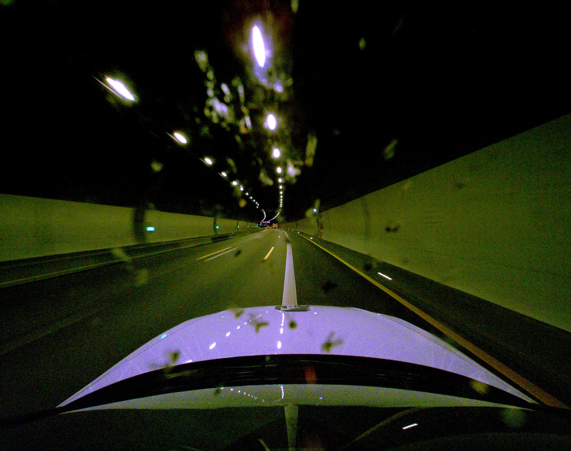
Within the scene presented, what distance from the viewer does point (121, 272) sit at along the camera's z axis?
741 centimetres

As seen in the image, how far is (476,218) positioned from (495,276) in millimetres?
1235

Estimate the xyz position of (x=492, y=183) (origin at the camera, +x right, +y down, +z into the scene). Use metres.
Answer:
(3.99, -0.78, 4.20)

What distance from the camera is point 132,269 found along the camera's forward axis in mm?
7847

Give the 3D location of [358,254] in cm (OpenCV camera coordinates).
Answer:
(350, 154, 1091)

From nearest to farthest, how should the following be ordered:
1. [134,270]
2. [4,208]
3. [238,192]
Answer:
1. [134,270]
2. [4,208]
3. [238,192]

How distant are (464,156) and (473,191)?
79 cm

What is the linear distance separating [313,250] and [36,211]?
14702 millimetres

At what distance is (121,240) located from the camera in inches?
633

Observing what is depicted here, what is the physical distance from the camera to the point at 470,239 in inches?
190

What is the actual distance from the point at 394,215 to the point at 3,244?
55.3 feet

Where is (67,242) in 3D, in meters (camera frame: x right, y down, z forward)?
(-12.70, 1.00, 12.20)

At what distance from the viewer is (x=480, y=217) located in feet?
15.0

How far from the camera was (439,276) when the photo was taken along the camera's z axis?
18.1 ft

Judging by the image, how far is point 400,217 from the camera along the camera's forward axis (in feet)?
25.7

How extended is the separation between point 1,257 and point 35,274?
6084 millimetres

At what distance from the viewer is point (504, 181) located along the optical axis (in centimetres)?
398

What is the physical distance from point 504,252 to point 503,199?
994 millimetres

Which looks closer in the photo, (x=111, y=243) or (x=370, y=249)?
(x=370, y=249)

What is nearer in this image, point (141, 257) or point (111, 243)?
point (141, 257)

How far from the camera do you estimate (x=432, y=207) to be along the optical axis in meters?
6.02

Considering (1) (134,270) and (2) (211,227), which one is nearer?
(1) (134,270)

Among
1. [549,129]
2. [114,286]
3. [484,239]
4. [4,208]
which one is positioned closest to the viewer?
[549,129]
